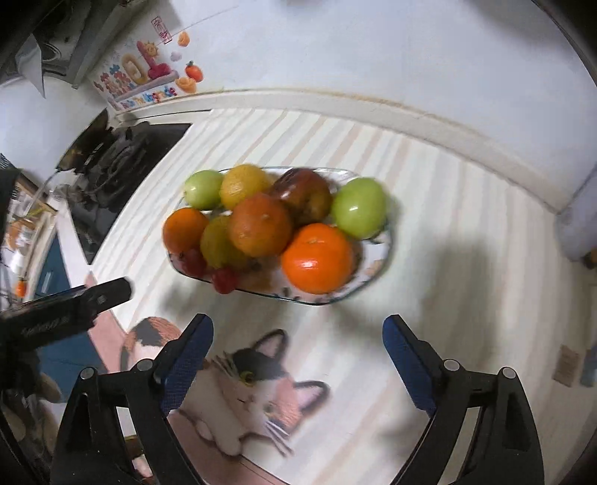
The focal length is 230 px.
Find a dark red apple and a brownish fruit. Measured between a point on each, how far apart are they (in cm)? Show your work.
Dark red apple: pixel (301, 189), depth: about 20.8 cm
Brownish fruit: pixel (260, 228), depth: about 17.7 cm
Offset across the image: about 5.1 cm
Depth offset = 20.8 - 17.7 = 3.1 cm
Distance = sqrt(offset across the image^2 + depth offset^2) = sqrt(5.1^2 + 3.1^2) = 6.0 cm
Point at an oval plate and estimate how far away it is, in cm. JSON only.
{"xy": [264, 280], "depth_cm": 23.8}
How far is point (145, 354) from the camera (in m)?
0.246
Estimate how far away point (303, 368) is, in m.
0.207
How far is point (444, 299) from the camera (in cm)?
20.1
